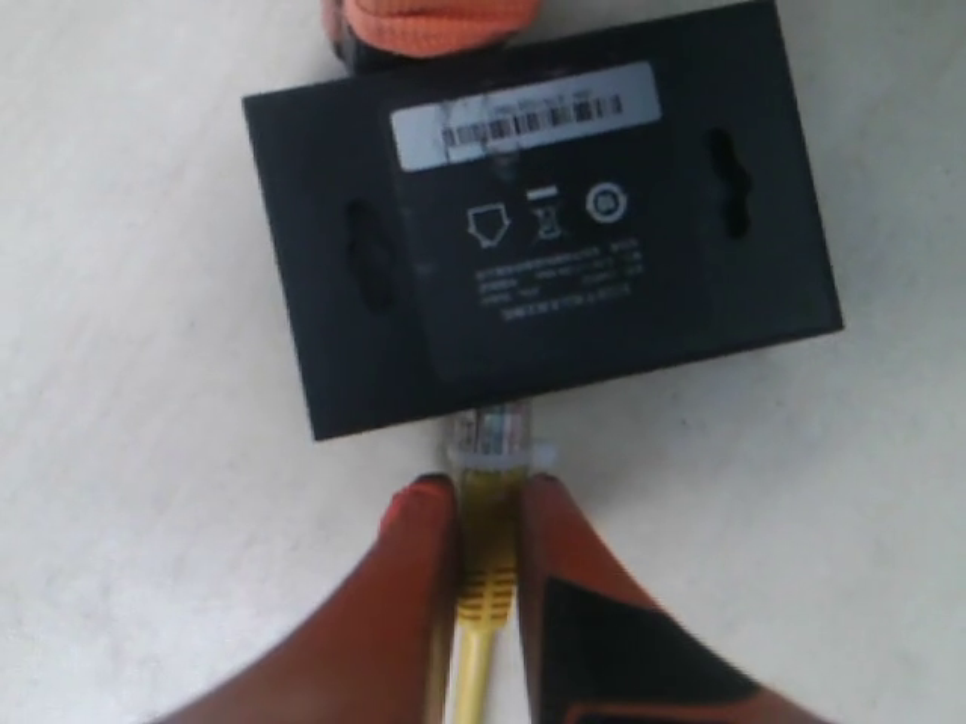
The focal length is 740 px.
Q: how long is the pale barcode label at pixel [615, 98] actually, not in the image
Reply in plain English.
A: The physical length of the pale barcode label at pixel [615, 98] comes to roughly 3.7 cm.
